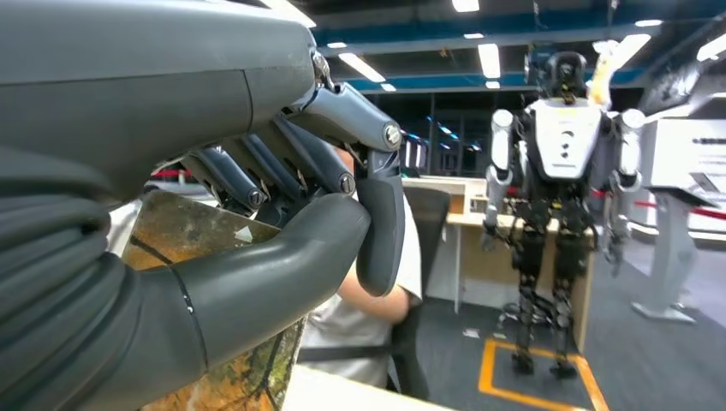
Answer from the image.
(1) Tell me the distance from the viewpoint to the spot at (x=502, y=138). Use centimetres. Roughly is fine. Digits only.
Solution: 193
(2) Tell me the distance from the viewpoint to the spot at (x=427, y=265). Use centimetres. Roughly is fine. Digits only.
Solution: 80
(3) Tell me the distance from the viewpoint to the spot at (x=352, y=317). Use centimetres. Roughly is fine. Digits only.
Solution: 85
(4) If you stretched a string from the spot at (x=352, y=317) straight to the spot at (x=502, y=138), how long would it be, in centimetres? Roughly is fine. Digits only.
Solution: 145
